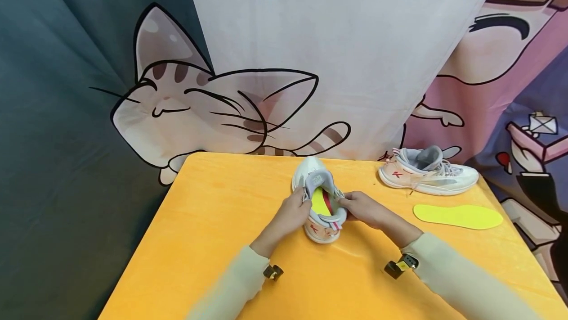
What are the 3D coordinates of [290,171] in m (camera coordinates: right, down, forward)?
(0.022, 0.043, 0.711)

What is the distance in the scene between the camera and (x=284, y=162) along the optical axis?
2.432 feet

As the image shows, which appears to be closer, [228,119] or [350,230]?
[350,230]

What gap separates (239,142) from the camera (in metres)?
0.718

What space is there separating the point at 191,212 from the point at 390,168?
1.985 ft

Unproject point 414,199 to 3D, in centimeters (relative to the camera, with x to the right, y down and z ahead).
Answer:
(38.8, 13.0, 62.2)

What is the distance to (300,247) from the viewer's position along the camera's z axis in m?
0.545

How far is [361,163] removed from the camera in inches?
28.67

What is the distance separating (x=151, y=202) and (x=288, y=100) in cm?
50.5

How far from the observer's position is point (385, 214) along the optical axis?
1.328 ft

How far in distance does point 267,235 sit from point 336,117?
389 mm

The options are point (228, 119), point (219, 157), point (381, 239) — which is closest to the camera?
point (381, 239)

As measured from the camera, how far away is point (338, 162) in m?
0.734

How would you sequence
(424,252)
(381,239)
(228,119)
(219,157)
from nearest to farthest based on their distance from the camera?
(424,252), (381,239), (228,119), (219,157)

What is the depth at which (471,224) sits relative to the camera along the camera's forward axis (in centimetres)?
59.0

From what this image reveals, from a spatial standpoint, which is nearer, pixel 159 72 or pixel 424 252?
pixel 424 252

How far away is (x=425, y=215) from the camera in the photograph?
0.598 m

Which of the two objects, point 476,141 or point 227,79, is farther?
point 476,141

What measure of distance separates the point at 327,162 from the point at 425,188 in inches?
11.89

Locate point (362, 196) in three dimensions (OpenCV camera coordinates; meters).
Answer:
(0.172, 0.088, 0.457)

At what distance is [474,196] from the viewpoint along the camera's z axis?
2.079 ft

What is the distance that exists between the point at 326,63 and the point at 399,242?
43.3 centimetres

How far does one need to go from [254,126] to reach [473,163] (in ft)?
2.291
